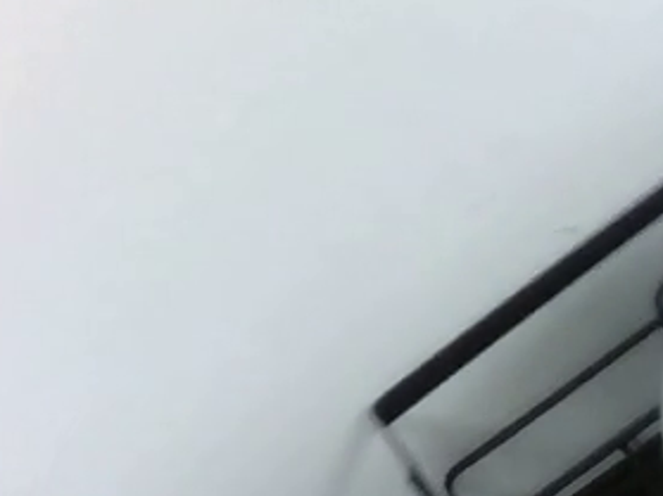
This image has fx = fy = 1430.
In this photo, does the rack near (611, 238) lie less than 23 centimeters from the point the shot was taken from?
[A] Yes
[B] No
B

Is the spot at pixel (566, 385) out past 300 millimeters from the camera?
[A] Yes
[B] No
A

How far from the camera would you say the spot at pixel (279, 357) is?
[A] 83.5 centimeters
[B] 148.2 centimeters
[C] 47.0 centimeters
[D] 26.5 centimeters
C

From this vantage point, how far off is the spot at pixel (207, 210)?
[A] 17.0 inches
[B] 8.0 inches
A

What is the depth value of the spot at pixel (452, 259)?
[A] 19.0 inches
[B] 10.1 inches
A

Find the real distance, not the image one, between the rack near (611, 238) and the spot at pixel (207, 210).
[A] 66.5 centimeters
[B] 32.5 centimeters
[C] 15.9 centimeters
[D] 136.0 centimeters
C

